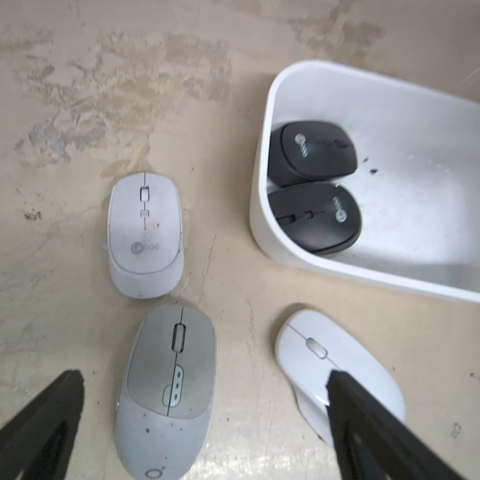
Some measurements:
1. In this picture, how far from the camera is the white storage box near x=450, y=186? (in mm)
Depth: 282 mm.
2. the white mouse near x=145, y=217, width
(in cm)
Approximately 5.4 cm.
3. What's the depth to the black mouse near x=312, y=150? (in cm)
About 23.4 cm.
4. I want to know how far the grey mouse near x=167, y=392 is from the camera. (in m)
0.170 m.
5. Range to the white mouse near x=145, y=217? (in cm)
Somewhere near 20.6 cm.
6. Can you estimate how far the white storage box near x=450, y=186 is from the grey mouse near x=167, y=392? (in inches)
12.7 in
